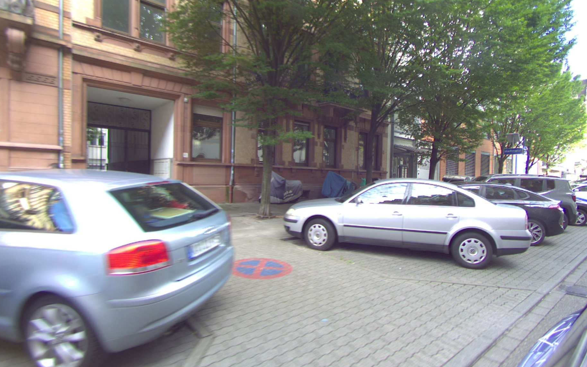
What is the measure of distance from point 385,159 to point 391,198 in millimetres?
12852

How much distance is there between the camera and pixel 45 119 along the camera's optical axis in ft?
28.8

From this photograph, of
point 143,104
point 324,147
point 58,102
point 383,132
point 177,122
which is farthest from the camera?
point 383,132

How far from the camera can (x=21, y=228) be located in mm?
2394

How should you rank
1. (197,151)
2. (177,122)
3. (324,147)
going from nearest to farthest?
(177,122)
(324,147)
(197,151)

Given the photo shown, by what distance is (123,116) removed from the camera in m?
15.3

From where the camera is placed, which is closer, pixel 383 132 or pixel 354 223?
pixel 354 223

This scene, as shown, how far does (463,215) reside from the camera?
5496 millimetres

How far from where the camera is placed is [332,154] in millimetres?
17067

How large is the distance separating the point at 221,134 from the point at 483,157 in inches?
1056

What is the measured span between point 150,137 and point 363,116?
431 inches

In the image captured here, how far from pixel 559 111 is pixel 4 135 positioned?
1163 inches

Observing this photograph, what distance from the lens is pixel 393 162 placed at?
19.9 m

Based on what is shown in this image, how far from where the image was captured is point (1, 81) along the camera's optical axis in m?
8.21

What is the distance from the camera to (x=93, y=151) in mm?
33657

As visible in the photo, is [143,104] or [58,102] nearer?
[58,102]

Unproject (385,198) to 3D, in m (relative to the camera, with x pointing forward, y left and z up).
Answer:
(7.29, -2.11, -0.32)

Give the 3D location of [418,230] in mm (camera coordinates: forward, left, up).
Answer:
(5686, -2234, -808)

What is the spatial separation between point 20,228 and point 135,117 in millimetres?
14744

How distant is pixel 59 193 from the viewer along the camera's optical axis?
2.35 meters

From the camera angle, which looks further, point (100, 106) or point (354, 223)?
point (100, 106)

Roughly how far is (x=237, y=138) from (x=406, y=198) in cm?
834

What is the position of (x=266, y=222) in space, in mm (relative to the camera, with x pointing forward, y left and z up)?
(8793, 748, -1027)
